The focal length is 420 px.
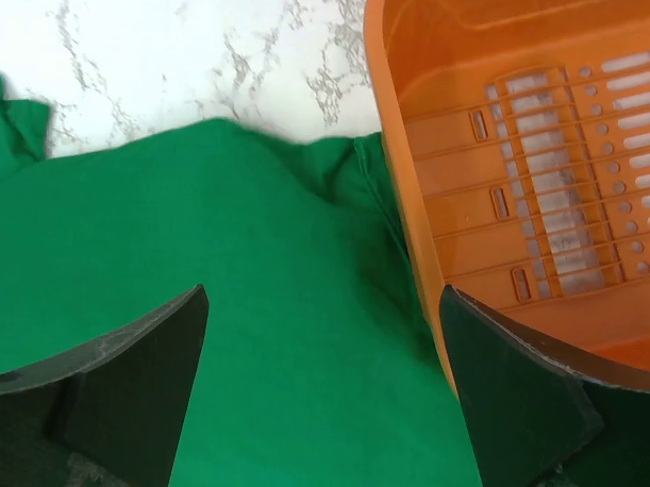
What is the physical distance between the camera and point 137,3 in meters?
0.382

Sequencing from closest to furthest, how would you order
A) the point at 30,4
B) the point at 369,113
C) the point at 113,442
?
1. the point at 113,442
2. the point at 369,113
3. the point at 30,4

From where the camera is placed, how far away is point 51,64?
382 millimetres

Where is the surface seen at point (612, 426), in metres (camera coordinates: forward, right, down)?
(0.060, 0.042, 0.027)

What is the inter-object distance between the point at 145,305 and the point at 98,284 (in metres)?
0.047

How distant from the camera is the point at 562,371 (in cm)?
7.6

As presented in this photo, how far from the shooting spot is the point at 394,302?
1.056 feet

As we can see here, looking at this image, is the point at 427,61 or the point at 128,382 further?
the point at 427,61

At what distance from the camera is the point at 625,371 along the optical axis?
77mm

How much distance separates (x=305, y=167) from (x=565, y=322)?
0.236 metres

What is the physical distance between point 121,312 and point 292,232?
0.531ft

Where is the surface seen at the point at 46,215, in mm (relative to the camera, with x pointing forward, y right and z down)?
(366, -247, -25)

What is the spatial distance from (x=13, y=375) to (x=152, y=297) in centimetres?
28.3

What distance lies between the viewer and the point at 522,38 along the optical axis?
1.033ft

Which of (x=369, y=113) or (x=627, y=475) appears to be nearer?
(x=627, y=475)

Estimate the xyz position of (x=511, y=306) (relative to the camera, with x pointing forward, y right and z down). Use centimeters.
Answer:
(31.5, 14.2, 4.8)

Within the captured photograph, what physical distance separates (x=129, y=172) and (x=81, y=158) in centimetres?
5.0

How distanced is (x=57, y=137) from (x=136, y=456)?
1.223 feet

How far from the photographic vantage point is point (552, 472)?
0.077 m

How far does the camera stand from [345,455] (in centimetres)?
31.5

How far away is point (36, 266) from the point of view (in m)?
0.362

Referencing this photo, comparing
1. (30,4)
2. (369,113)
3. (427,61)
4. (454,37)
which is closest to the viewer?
(454,37)
